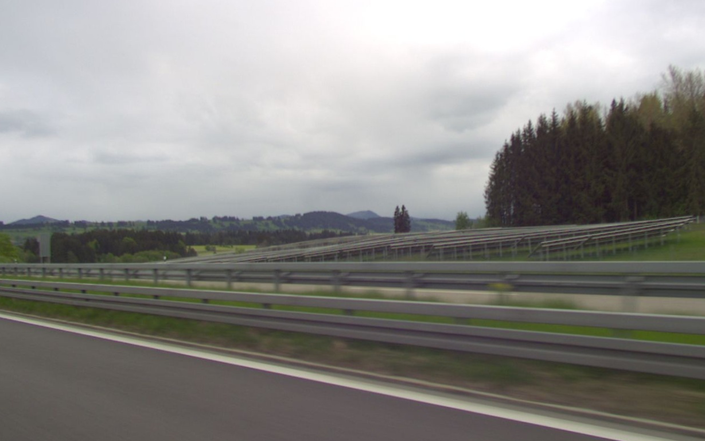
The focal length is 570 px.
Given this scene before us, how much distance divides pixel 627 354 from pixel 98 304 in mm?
12219

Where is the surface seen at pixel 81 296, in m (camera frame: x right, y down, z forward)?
(-6.93, 1.88, 14.81)

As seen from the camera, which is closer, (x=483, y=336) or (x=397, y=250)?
(x=483, y=336)

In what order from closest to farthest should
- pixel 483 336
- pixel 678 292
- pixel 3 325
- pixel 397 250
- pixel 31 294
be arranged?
pixel 483 336 < pixel 678 292 < pixel 3 325 < pixel 31 294 < pixel 397 250

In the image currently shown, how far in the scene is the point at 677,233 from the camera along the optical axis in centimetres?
6226

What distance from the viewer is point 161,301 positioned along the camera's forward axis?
1192cm

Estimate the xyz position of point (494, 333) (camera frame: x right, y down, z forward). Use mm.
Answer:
(1642, 1272, 6491)

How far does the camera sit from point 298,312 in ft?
29.0

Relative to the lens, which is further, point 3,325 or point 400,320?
point 3,325

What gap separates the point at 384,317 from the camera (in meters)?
8.92

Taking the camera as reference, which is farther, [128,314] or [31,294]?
[31,294]

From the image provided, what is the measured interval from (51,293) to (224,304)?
269 inches

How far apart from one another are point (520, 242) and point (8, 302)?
174 ft

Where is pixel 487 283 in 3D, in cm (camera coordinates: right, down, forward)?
(241, 110, 1000)

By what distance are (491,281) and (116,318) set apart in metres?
8.38

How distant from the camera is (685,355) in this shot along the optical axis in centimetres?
516

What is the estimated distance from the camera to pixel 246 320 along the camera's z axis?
971 centimetres

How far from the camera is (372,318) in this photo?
29.4 feet

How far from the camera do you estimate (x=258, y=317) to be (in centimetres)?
961

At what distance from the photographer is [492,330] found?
6.45 meters

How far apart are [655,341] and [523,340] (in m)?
1.44

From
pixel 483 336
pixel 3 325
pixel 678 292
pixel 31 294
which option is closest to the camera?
pixel 483 336

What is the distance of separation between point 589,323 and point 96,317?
37.8 ft
